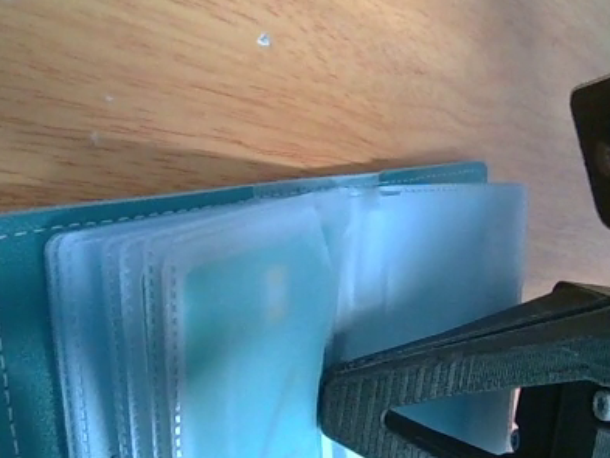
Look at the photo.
<question>If you stretched a string from the surface at column 239, row 452 straight to the surface at column 179, row 205, how long would it be? No need to be exact. Reply in plain English.</question>
<answer>In the real scene, the surface at column 239, row 452 and the surface at column 179, row 205 are separated by 5 centimeters, point to point.</answer>
<question>What distance separates the surface at column 225, row 165 from the camera? No need to be exact. Reply in plain English.</question>
<answer>The distance from the camera to the surface at column 225, row 165 is 13 centimeters.</answer>
<question>Measure how much further back the surface at column 306, row 114 is relative to the surface at column 239, row 452. No need to be exact. Reply in plain English.</question>
<answer>The offset in depth of the surface at column 306, row 114 relative to the surface at column 239, row 452 is 2 centimeters.</answer>
<question>Camera distance of the surface at column 117, row 17? No need to be exact. Reply in plain English.</question>
<answer>The picture puts the surface at column 117, row 17 at a depth of 11 centimeters.</answer>
<question>Is distance camera to the surface at column 294, row 28 smaller than 30 centimeters?</question>
<answer>yes</answer>
<question>What depth does the camera see the surface at column 5, row 300 at? No need to be exact. Reply in plain English.</question>
<answer>In this image, the depth of the surface at column 5, row 300 is roughly 10 centimeters.</answer>
<question>What is the distance between the surface at column 117, row 17 and the surface at column 5, row 300, measured point to point? No need to be exact. Reply in plain English.</question>
<answer>The straight-line distance between the surface at column 117, row 17 and the surface at column 5, row 300 is 5 centimeters.</answer>
<question>Depth of the surface at column 179, row 205 from the viewer? No need to be exact. Reply in plain English.</question>
<answer>The surface at column 179, row 205 sits 12 centimeters from the camera.</answer>
